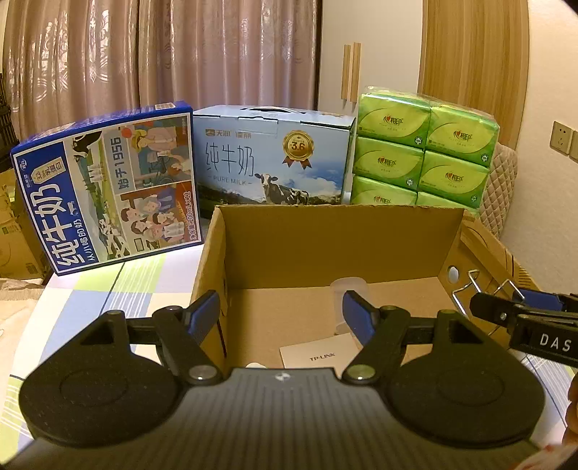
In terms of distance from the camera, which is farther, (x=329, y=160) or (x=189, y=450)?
(x=329, y=160)

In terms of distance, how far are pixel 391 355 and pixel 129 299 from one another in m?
0.362

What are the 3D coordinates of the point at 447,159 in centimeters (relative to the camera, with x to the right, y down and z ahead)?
(29.0, -12.2, 39.9)

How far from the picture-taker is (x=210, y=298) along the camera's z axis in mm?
130

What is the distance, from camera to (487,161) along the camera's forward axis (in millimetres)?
360

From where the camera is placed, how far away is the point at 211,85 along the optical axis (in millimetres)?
1130

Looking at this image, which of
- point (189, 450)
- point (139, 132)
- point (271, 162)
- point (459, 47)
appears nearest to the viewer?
point (189, 450)

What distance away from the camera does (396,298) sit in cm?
34.5

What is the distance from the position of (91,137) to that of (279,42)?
3.711 feet

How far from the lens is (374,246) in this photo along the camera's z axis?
33.1cm

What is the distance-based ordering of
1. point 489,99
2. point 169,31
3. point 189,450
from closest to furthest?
point 189,450 < point 489,99 < point 169,31

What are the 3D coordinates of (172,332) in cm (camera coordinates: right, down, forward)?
(-3.7, 3.4, 8.1)

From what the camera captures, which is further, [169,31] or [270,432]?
[169,31]

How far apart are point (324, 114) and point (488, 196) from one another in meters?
0.591

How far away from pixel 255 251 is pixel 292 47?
1.208 metres

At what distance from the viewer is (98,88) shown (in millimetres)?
981

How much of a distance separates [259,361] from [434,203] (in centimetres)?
40.7

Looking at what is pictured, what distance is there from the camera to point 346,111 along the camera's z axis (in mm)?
918

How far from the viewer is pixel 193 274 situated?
0.377 m

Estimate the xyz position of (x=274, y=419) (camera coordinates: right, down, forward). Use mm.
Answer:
(-2, 38, 44)

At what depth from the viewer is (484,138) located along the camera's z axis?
344 mm

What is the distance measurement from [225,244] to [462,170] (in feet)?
1.347

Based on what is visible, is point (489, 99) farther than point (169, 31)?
No
